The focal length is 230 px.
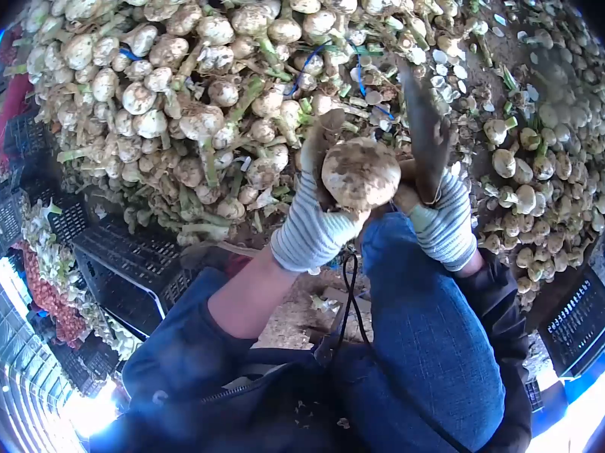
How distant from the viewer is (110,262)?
45.6 centimetres

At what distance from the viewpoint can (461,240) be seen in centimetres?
19.4

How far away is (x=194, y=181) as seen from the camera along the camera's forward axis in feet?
1.28

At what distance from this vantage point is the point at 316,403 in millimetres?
236

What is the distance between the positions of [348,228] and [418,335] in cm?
12.4

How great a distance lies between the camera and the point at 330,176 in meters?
0.18

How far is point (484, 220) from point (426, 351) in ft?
1.41

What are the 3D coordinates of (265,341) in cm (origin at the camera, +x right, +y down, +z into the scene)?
(-13.7, 43.5, 79.3)

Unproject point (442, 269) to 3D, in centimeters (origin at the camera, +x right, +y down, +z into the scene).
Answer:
(16.1, 4.9, 23.0)

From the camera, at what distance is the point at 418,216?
20.7cm

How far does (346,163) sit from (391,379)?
7.44 inches

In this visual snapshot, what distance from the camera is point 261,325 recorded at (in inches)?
11.05

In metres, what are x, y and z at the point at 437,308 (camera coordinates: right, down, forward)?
(0.137, 0.082, 0.195)

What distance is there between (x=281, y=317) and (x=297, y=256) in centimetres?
57.5

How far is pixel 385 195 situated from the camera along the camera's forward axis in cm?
17.4

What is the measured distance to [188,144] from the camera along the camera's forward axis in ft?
1.17
